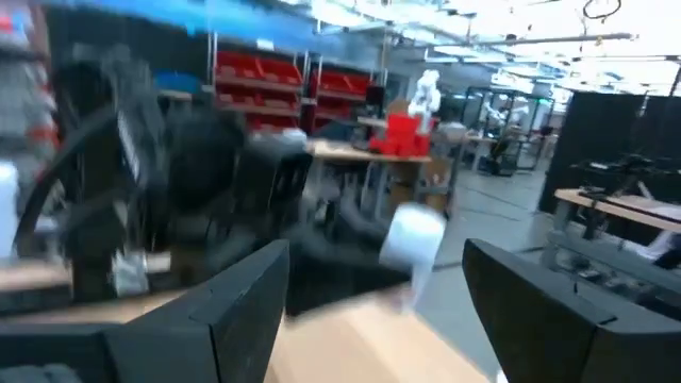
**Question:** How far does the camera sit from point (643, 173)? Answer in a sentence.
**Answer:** The camera sees point (643, 173) at a depth of 231.7 centimetres.

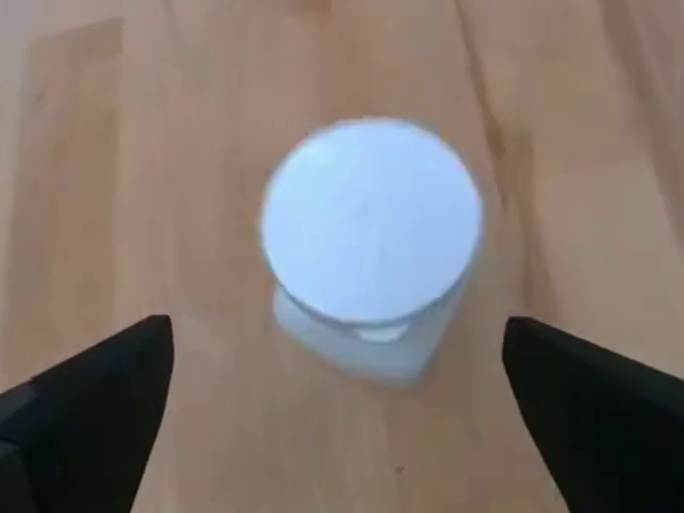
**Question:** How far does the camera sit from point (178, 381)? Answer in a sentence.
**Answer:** The camera sees point (178, 381) at a depth of 17.3 centimetres.

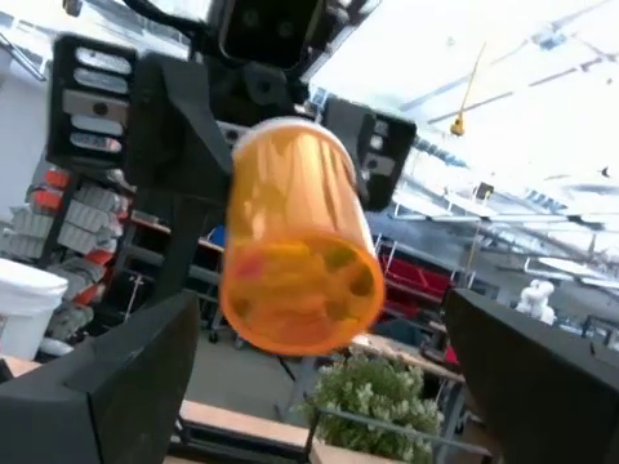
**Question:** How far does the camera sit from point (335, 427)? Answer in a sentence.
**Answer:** The camera sees point (335, 427) at a depth of 49.5 centimetres.

